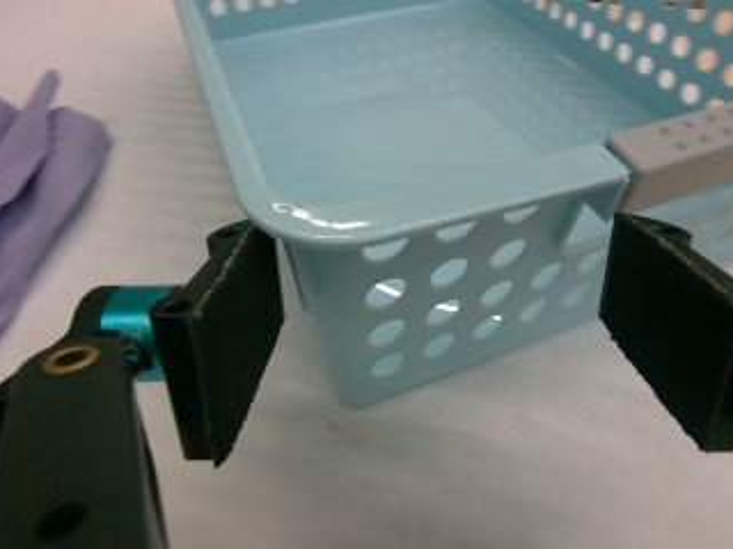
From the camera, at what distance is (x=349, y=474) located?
133 mm

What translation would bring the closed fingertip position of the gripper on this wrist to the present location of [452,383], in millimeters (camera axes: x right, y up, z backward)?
(9, -26, -37)

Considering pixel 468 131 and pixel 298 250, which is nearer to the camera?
pixel 298 250

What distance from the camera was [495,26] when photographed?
1.018ft

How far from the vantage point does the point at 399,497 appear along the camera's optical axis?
0.13 meters

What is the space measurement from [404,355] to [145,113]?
0.707ft

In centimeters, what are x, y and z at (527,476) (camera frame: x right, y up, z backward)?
(4.3, -5.3, -12.8)

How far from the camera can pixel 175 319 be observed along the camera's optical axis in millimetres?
70

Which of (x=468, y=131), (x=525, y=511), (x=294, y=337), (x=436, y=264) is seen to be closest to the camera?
(x=436, y=264)

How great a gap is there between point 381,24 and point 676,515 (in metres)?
0.31

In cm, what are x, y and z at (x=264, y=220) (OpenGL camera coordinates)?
(-1.7, 0.9, -8.6)

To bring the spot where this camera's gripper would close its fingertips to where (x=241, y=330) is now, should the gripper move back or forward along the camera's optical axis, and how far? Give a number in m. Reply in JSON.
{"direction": "back", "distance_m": 0.027}

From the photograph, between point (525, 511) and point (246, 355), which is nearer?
point (246, 355)

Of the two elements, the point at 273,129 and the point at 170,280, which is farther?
the point at 273,129

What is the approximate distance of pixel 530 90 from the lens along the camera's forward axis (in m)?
0.26

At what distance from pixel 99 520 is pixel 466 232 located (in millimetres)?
72

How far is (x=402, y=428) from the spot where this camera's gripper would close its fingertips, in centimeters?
4.8

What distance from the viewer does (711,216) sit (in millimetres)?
141

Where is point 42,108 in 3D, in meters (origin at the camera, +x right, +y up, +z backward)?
(-0.143, 0.074, -0.230)

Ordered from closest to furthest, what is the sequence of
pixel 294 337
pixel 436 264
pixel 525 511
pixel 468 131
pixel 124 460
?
pixel 124 460
pixel 436 264
pixel 525 511
pixel 294 337
pixel 468 131

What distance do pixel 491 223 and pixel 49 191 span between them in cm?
19.7

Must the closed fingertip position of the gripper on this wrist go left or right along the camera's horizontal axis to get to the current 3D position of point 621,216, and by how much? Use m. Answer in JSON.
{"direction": "right", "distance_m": 0.033}

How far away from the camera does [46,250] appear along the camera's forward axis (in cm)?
19.9

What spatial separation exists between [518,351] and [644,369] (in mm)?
65

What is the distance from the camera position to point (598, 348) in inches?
5.98

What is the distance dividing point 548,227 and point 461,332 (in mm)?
37

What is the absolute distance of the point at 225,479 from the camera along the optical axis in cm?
13.5
